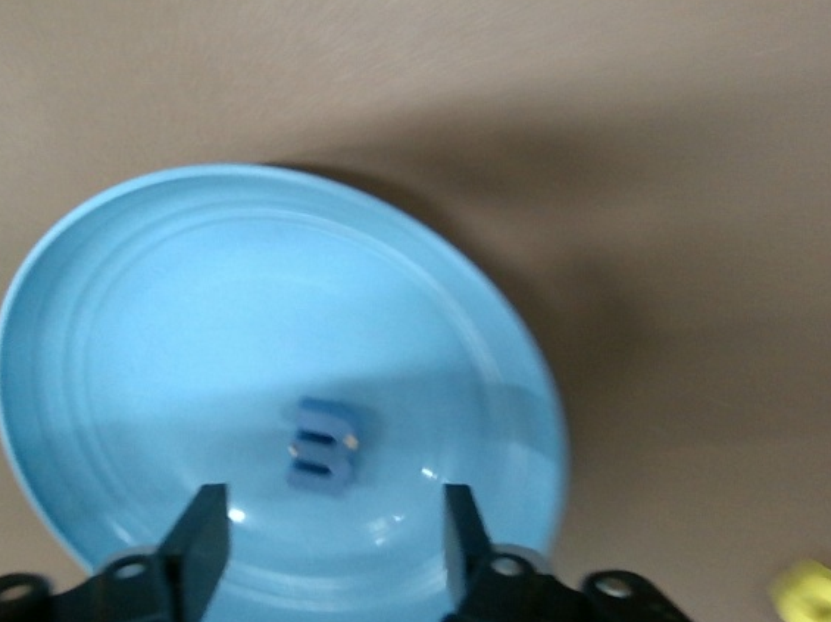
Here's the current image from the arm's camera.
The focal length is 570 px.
### How should the jaws travel relative to themselves to get to the blue plate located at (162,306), in mm?
62 millimeters to the left, 55 millimeters up and 39 millimeters forward

